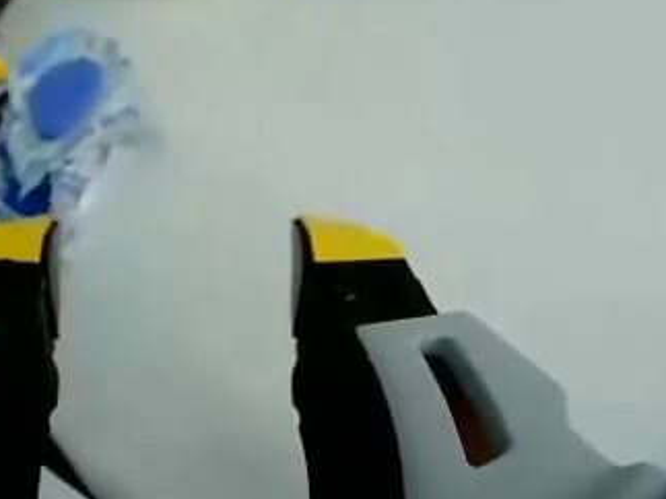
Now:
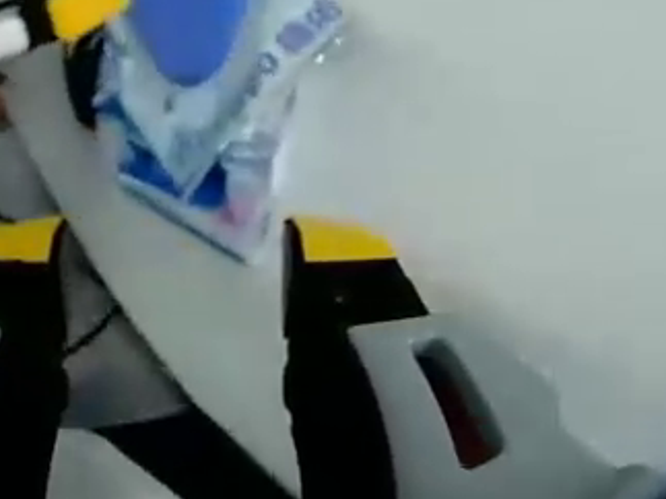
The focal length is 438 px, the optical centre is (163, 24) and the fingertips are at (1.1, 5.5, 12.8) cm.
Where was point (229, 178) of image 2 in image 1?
[53, 194]
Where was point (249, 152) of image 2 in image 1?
[68, 180]
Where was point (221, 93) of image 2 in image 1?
[62, 145]
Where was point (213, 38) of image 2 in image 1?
[71, 116]
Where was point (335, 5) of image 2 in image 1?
[136, 108]
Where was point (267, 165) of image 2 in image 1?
[79, 192]
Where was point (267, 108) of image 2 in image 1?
[83, 156]
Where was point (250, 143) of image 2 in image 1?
[69, 175]
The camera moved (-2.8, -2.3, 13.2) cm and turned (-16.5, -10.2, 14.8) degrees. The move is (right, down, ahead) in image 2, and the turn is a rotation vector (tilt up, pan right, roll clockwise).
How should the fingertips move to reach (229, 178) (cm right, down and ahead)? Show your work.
Same point in image 1: (53, 194)
Lens distortion: too large to triangulate
Estimated depth ≈ 16.2 cm
Right of the camera ≈ 2.6 cm
Down from the camera ≈ 6.0 cm
Offset = (right, down, depth) - fingertips = (2.6, 6.0, 16.2) - (1.1, 5.5, 12.8) = (1.5, 0.5, 3.4) cm
Between the fingers? no
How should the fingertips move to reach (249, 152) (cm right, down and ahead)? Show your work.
Same point in image 1: (68, 180)
Lens distortion: too large to triangulate
Estimated depth ≈ 16.5 cm
Right of the camera ≈ 3.4 cm
Down from the camera ≈ 5.1 cm
Offset = (right, down, depth) - fingertips = (3.4, 5.1, 16.5) - (1.1, 5.5, 12.8) = (2.3, -0.4, 3.7) cm
Between the fingers? no
